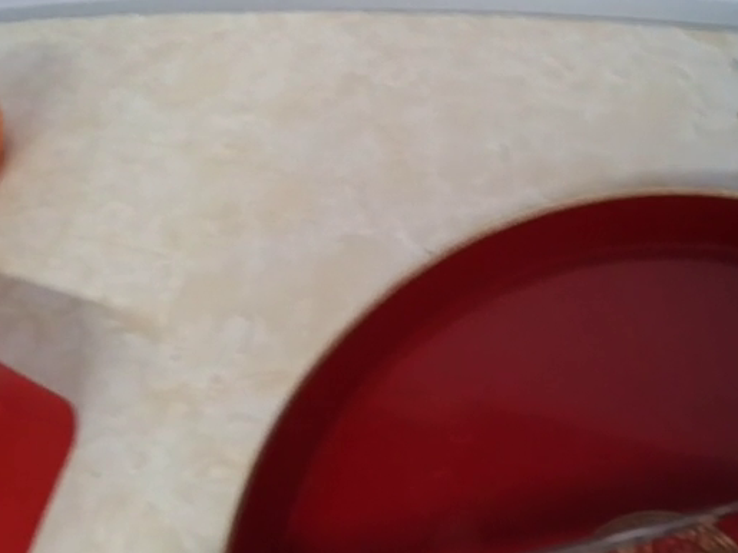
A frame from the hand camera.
the surface at <158, 36> depth from viewpoint: 0.469 m
the surface at <649, 510> vs the surface at <98, 37> nearer: The surface at <649, 510>
est. distance the surface at <158, 36> to the surface at <619, 421>: 0.383 m
camera range to the surface at <644, 118>: 0.313 m
depth at the surface at <182, 537>: 0.294 m
